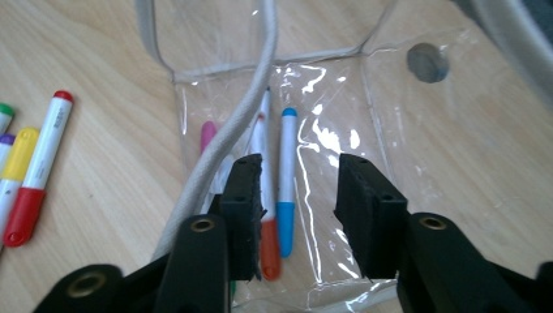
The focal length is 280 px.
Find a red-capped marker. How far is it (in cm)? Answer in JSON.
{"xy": [24, 214], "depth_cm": 22.5}
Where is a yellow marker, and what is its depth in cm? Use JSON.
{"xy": [14, 172], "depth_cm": 23.2}
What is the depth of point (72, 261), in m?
0.235
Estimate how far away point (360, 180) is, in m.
0.085
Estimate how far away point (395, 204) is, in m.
0.073
